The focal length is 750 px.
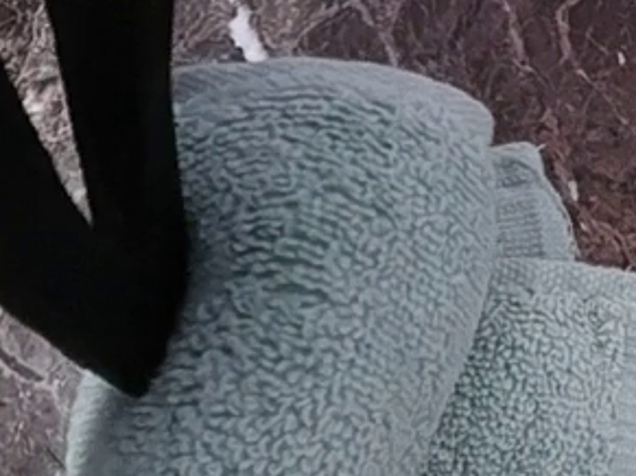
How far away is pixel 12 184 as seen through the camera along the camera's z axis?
60 millimetres

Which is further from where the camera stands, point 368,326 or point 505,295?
point 505,295

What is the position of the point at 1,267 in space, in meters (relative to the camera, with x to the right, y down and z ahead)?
(-0.028, 0.003, 0.062)

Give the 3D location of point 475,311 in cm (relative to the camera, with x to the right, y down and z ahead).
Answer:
(2.1, 1.0, 9.7)

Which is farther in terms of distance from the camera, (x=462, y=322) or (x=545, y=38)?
(x=545, y=38)

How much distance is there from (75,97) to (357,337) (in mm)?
42

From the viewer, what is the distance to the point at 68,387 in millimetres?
144

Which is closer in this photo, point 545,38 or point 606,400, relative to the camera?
point 606,400

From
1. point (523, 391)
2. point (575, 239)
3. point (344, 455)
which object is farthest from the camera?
point (575, 239)

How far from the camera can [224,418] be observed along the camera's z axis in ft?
0.251

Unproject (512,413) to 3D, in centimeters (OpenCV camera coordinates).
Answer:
(2.9, 2.6, 10.8)

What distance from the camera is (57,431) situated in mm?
140

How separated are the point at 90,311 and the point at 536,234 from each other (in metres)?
0.077

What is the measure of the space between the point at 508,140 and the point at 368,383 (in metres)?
0.076

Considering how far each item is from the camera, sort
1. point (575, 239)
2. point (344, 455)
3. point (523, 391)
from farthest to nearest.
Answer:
point (575, 239) → point (523, 391) → point (344, 455)

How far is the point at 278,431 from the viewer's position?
0.077 meters

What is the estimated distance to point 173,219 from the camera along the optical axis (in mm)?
87

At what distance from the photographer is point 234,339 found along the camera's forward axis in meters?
0.080

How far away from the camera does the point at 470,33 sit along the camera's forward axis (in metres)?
0.154

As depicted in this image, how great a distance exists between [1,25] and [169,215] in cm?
14.2

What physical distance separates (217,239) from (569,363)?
0.195ft

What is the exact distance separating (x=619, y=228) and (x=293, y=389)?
0.079 meters

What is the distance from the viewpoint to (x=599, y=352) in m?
0.112
